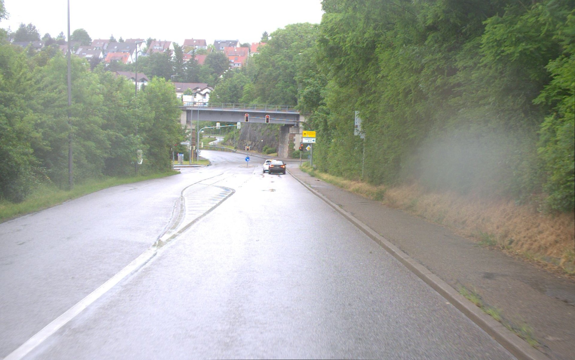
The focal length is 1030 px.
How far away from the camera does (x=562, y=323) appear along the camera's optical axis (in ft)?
31.2

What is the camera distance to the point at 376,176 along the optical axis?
166 feet

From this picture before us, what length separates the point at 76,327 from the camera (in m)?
9.09

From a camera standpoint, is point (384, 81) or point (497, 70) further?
point (384, 81)

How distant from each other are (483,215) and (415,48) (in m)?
11.6

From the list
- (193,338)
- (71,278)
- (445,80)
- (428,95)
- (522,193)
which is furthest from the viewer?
(428,95)

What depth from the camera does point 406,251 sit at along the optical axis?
15.9 metres

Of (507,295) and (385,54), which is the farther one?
(385,54)

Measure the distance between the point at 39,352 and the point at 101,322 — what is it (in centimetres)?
139

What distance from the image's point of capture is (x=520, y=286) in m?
12.7

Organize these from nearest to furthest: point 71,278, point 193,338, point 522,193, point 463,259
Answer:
point 193,338
point 71,278
point 463,259
point 522,193

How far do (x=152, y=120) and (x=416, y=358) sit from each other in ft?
238

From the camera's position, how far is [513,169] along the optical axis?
20.5m

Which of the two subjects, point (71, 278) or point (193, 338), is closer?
point (193, 338)

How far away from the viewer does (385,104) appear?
1770 inches

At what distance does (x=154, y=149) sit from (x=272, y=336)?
236 ft

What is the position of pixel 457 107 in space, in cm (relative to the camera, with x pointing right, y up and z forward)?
(491, 196, 2936)

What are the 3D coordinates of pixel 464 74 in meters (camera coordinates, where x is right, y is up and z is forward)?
(5.40, 3.06, 31.05)

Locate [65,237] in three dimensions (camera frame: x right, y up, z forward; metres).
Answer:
(-4.22, -1.15, 19.67)

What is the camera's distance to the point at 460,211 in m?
24.8

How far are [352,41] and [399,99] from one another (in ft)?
22.7

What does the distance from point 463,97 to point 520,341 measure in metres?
22.8

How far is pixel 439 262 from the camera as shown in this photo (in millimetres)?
14708
